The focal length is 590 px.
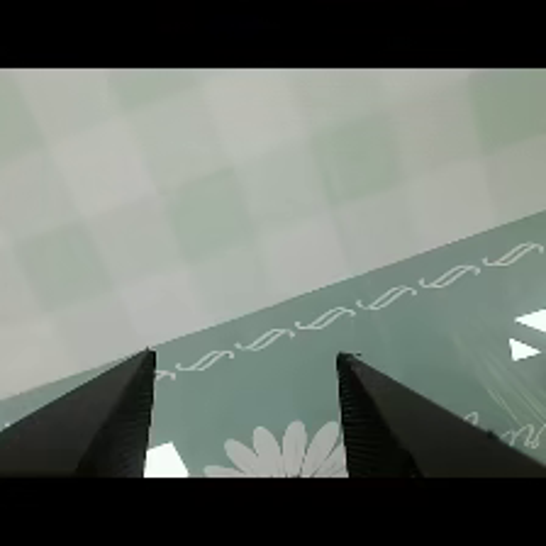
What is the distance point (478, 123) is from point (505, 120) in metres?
0.013

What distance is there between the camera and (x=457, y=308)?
12.71 inches

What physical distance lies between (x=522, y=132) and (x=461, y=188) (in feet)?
0.127

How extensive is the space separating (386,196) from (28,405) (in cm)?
22.7

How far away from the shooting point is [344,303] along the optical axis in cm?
31.8

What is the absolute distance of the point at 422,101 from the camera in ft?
0.924

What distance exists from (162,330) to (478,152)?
187mm

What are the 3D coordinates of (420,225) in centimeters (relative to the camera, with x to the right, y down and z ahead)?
(8.6, -3.0, 30.4)

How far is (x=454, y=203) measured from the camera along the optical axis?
0.301m

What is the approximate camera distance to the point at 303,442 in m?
0.348

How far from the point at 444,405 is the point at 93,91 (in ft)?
0.847

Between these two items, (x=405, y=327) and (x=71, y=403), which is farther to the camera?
(x=405, y=327)

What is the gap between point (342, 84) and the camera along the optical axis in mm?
277

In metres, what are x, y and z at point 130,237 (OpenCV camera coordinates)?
(-0.063, -0.023, 0.297)

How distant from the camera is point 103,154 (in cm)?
28.2

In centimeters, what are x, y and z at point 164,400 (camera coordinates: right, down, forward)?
(-5.1, 6.7, 33.3)

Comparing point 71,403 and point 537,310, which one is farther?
point 537,310

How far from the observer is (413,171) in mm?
294

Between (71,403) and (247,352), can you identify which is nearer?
(71,403)

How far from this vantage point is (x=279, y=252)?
1.003ft

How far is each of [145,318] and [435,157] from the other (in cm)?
17.1
